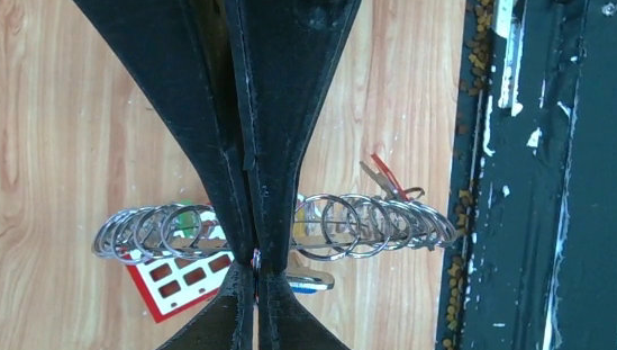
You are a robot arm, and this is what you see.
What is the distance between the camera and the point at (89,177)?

I'd say 38.7 cm.

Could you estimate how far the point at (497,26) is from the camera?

39.2 cm.

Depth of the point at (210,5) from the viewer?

It's about 7.9 cm away.

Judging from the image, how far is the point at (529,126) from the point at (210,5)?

36.2 cm

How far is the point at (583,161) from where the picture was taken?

Roughly 38.8 cm from the viewpoint.

